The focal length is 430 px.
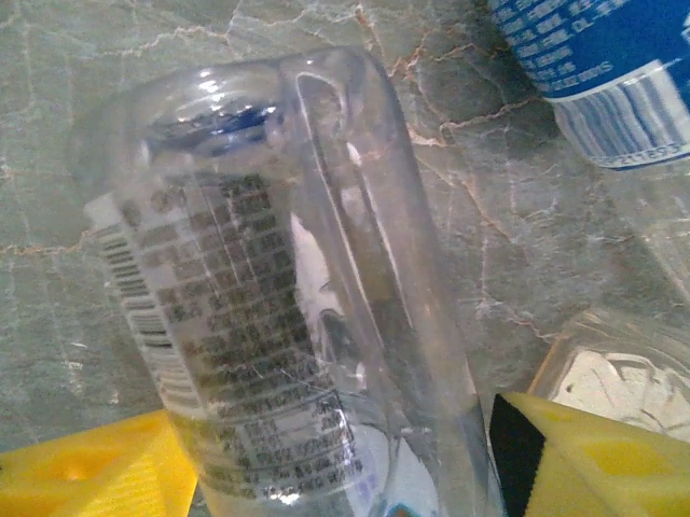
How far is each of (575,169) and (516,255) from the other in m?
0.029

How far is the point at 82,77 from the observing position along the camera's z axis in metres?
0.089

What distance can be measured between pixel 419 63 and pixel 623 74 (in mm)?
46

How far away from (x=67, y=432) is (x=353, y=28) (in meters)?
0.119

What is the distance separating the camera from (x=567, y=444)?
0.067 metres

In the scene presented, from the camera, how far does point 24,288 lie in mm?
95

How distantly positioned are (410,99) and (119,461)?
9.7cm

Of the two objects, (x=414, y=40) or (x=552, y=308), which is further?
(x=552, y=308)

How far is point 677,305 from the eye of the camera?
0.439 ft

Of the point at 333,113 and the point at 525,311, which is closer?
the point at 333,113

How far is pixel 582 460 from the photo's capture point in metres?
0.062

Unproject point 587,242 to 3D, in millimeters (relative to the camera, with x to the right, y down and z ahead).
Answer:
(72, -5, 123)

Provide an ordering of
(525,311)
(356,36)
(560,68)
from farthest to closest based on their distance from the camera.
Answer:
(525,311) → (356,36) → (560,68)

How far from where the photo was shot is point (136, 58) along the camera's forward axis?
9.1 centimetres

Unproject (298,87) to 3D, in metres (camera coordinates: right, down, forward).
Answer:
(-0.009, -0.038, 0.094)

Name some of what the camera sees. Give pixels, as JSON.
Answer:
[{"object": "clear bottle", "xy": [314, 303]}]

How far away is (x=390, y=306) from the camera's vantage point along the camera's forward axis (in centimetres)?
10.3

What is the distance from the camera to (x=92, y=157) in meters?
0.092
